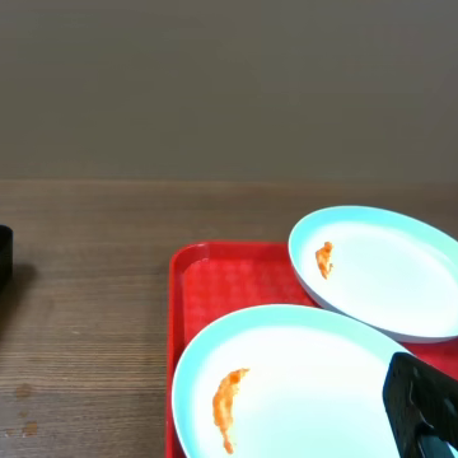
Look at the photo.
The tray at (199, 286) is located thirty centimetres from the end effector's fingertips.
